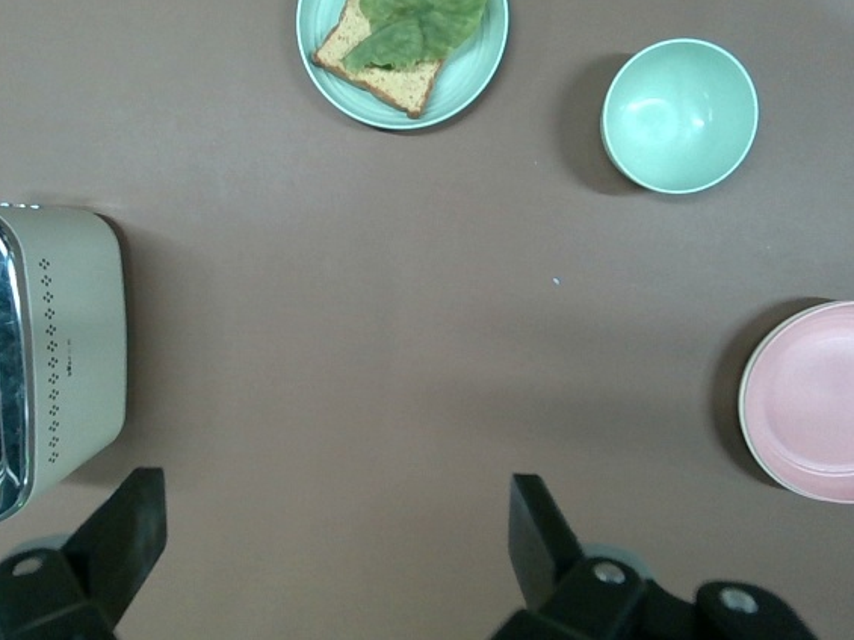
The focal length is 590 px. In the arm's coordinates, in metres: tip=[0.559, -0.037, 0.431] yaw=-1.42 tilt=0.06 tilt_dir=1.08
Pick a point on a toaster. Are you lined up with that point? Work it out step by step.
Toaster: pixel (5, 292)
Where the gripper would land: (385, 321)
Error right in the picture ≈ -0.277 m
Error up in the picture ≈ 0.045 m
Picture right, in the arm's axes = (cos(yaw), sin(yaw)) = (cos(-1.42), sin(-1.42)) = (0.150, -0.989)
Picture up, in the arm's axes = (-sin(yaw), cos(yaw)) = (0.989, 0.150)
Move = error right * picture right + error up * picture up = -0.277 * (0.150, -0.989) + 0.045 * (0.989, 0.150) = (0.003, 0.281) m
New position = tip + move = (0.559, -0.037) + (0.003, 0.281) = (0.562, 0.244) m
Distance to move = sqrt(0.003^2 + 0.281^2) = 0.281 m
Lined up (within 0.02 m)? 0.281 >= 0.02, so no
